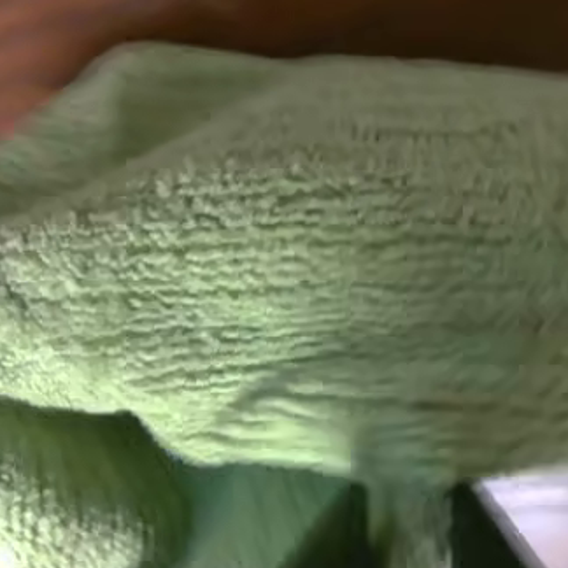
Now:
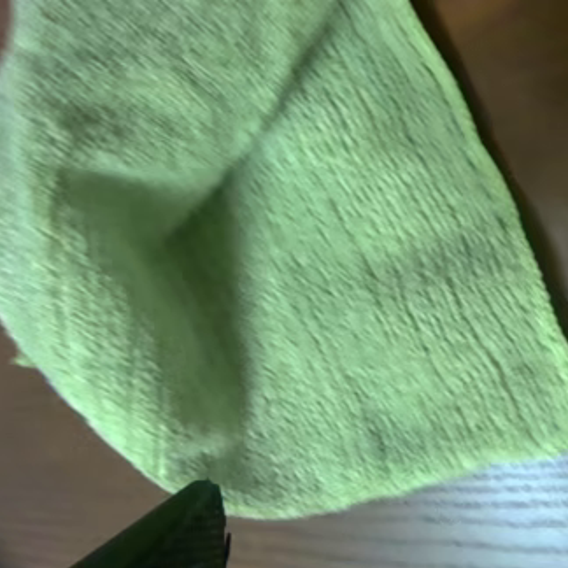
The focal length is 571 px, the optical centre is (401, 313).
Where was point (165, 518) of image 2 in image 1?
on the gripper
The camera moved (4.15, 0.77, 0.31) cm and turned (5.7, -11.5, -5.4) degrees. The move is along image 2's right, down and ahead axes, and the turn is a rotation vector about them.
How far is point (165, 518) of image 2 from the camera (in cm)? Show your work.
In image 1: it moves with the camera, so can't triangulate
Estimated depth ≈ 7.9 cm
